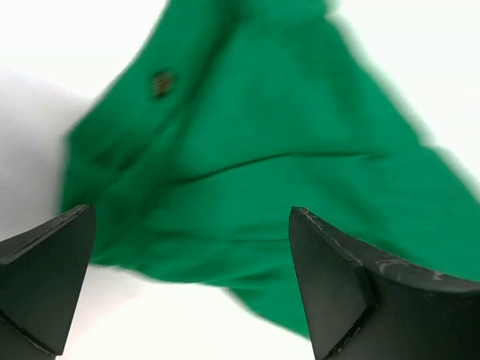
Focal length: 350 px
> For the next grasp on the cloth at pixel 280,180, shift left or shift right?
right
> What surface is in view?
A plain white surface.
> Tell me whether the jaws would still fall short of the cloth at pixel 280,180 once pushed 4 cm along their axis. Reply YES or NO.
YES
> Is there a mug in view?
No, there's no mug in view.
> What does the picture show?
A blurry, crumpled green cloth with a small brownish spot lies on a white surface, with two dark gripper fingers at the lower edges.
